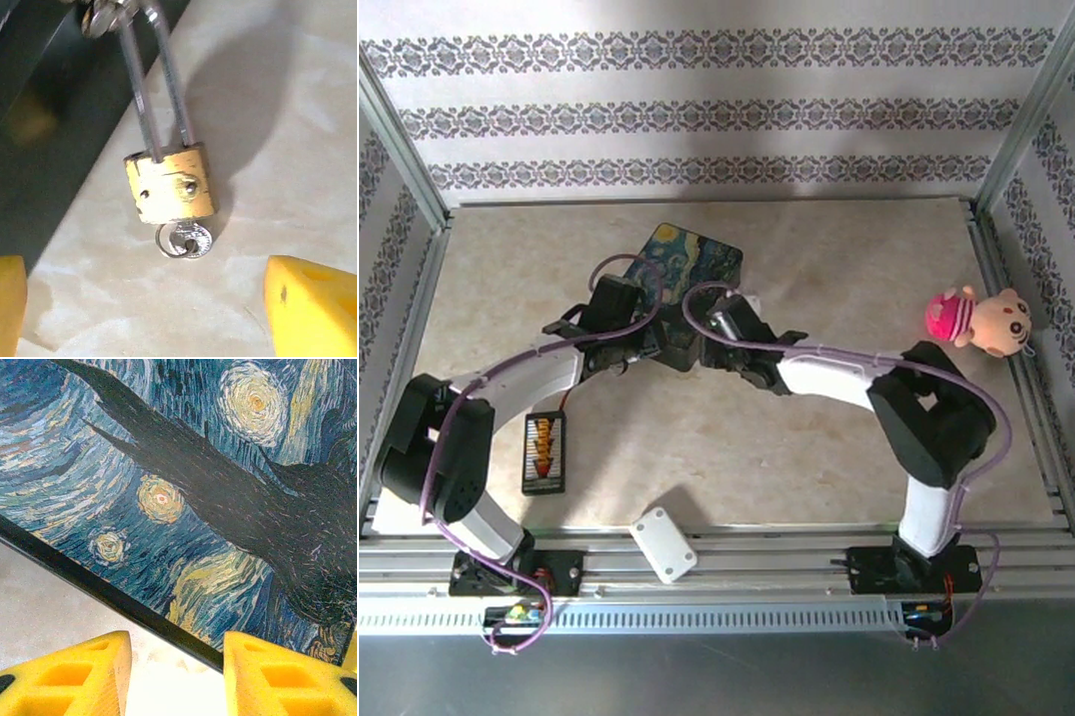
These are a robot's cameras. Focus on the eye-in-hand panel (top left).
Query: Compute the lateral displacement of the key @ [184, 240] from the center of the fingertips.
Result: 1.5 cm to the right.
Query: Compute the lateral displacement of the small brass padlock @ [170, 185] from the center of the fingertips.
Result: 0.9 cm to the right.
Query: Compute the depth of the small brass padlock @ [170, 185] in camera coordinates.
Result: Around 13.6 cm.
